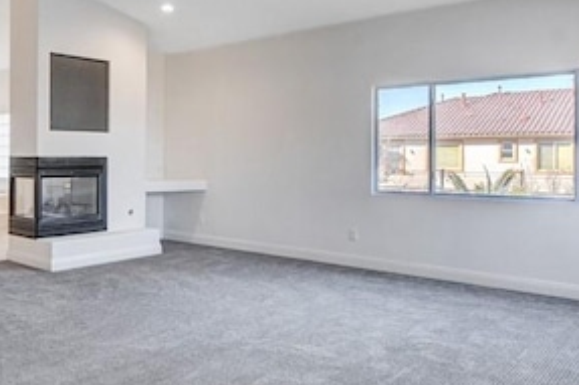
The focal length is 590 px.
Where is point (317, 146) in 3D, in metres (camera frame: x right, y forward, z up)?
(0.28, 7.15, 0.56)

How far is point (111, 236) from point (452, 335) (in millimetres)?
3748

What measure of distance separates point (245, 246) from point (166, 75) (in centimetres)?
284

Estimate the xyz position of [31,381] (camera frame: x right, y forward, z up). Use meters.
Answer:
(-1.39, 3.03, -1.03)

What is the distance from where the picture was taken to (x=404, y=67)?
6543 millimetres

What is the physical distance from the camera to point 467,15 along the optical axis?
20.2ft

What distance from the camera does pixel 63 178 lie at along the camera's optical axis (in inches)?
245

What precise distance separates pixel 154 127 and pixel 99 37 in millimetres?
2200

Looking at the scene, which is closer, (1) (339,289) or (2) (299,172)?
(1) (339,289)

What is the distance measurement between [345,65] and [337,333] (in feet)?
11.6

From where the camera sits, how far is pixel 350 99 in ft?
22.6

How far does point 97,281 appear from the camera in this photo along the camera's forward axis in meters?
5.51

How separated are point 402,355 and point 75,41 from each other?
184 inches

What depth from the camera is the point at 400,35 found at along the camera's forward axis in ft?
21.4

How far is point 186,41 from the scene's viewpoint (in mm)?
7794

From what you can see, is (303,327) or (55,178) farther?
(55,178)

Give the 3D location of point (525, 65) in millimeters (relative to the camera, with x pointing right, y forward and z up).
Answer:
(2073, 5940, 1188)

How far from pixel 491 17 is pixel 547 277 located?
7.99 ft

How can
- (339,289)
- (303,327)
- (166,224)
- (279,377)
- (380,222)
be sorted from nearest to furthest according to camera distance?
1. (279,377)
2. (303,327)
3. (339,289)
4. (380,222)
5. (166,224)

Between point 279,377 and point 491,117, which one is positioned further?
point 491,117

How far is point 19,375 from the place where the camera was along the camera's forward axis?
10.2ft

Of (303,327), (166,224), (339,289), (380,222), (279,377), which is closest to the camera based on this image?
(279,377)

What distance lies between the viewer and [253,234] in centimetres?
774
